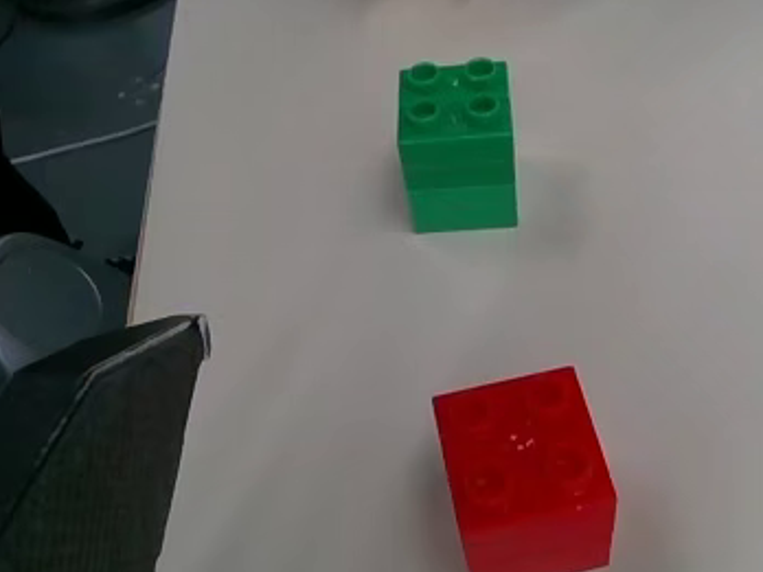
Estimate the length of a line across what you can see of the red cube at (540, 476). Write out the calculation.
Actual size ≈ 2.8 cm
Edges: (452, 496), (606, 462)
Size in pixels = √((606 − 452)² + (496 − 462)²) = 158 px
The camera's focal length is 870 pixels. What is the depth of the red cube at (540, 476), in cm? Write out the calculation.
Distance from the camera = focal length × actual size ÷ size in pixels = 870 × 2.8 ÷ 158 = 15.4 cm
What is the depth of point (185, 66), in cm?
31.2
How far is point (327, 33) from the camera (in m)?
0.311
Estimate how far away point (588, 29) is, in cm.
29.7
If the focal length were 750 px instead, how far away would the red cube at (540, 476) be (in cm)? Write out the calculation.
Distance from the camera = focal length × actual size ÷ size in pixels = 750 × 2.8 ÷ 158 = 13.3 cm
